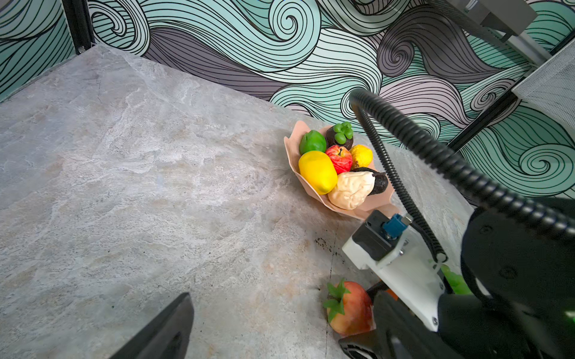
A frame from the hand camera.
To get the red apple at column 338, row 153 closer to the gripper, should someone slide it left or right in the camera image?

Left

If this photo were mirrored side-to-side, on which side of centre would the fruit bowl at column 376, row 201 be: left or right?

Left

